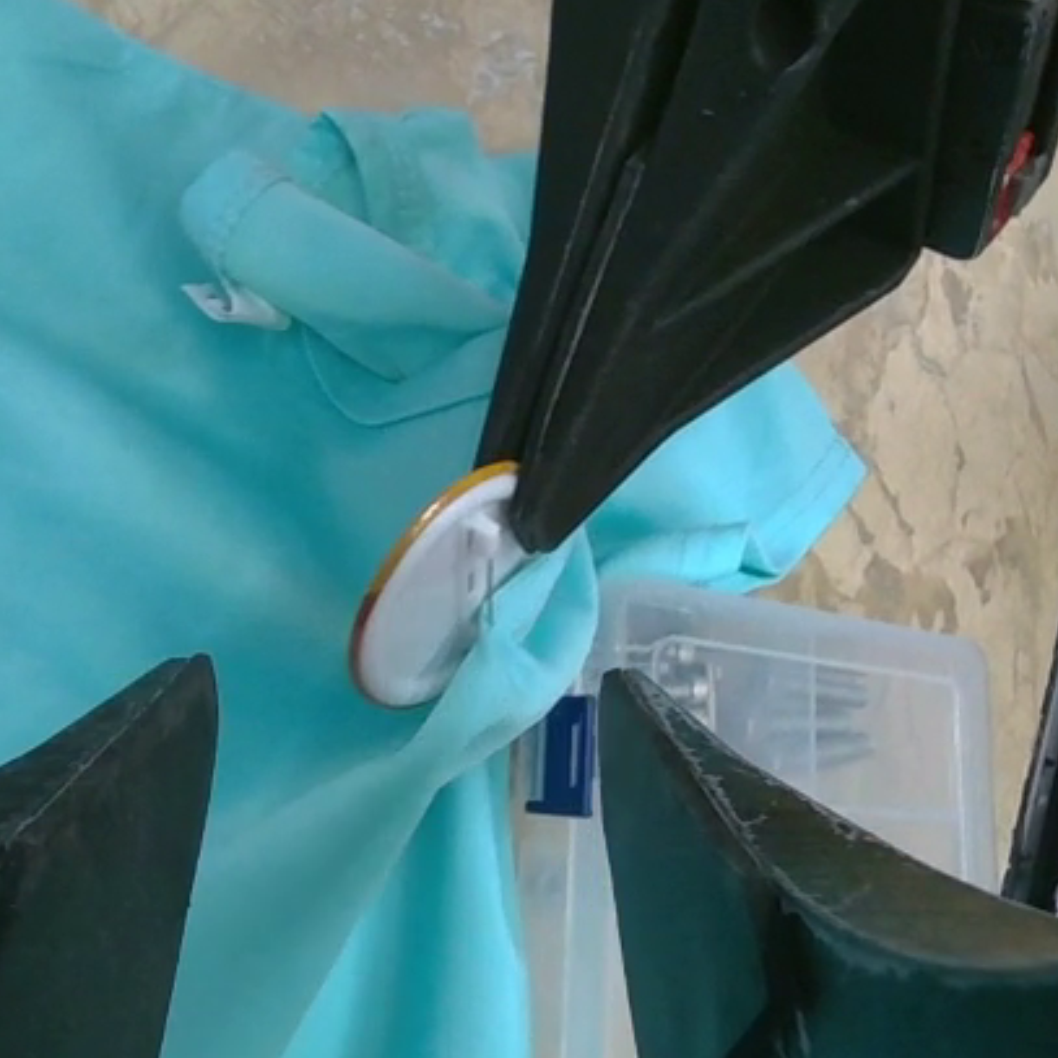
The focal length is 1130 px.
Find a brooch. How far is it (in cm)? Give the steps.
Location: (438, 614)
Edges: (366, 697), (516, 469)
Apparent span = sqrt((516 - 366)^2 + (697 - 469)^2) = 273 px
Physical span: about 4.1 cm
Distance from the camera = focal length * physical span / apparent span = 1130 * 4.1 / 273 = 17.0 cm
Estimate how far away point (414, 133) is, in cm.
28.0
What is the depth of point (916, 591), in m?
0.376
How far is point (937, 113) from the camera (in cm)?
15.8
